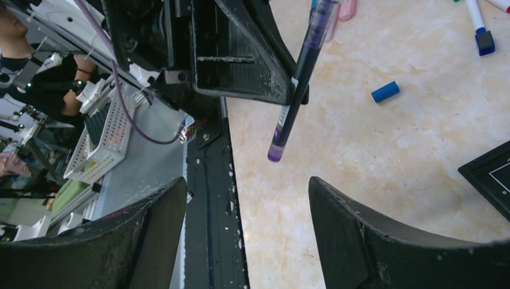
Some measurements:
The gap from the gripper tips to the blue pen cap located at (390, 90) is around 26.3 cm.
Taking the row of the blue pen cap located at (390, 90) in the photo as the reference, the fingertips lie below it.
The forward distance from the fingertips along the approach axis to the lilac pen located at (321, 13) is 4.1 cm.
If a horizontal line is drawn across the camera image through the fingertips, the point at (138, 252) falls below it.
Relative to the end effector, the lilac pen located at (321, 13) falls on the right.
